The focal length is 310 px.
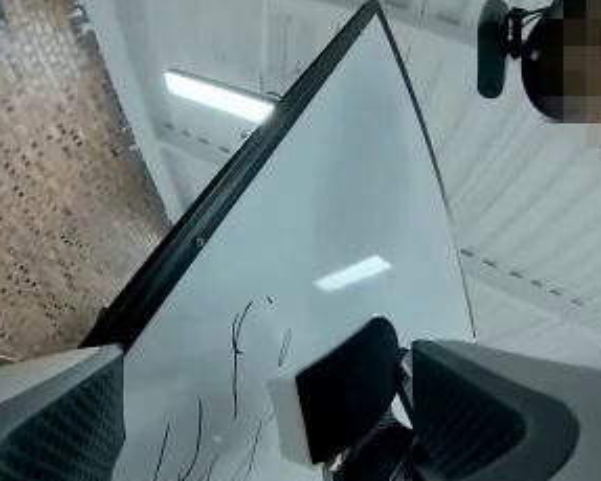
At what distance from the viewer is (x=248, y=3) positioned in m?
1.474

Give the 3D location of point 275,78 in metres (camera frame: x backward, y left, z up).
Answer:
(-1.941, 0.159, 1.094)

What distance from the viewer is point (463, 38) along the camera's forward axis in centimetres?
130.7

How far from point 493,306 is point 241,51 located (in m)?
3.308

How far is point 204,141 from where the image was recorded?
8.940ft

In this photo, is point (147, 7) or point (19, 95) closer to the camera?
point (19, 95)

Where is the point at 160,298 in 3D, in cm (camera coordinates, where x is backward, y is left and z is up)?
(-16.9, 7.8, -3.4)

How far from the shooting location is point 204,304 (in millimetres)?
193

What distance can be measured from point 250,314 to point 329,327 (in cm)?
11.0

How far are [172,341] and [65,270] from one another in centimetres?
304.2

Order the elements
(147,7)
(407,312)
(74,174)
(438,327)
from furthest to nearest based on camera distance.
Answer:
(74,174), (147,7), (438,327), (407,312)

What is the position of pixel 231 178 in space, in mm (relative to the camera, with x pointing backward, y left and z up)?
(-205, 46, 41)

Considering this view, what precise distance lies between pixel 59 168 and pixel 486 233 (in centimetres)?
342.2

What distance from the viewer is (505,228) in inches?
89.17

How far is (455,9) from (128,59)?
7.787ft

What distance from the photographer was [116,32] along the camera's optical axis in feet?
6.024

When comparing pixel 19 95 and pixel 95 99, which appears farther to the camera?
pixel 95 99

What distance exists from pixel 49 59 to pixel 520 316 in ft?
15.353

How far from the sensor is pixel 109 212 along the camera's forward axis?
2.612 m

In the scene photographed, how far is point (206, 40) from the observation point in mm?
1812

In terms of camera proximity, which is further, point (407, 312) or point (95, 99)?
point (95, 99)

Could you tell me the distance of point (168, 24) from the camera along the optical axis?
1798 mm

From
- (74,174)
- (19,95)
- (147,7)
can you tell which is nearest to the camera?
(19,95)
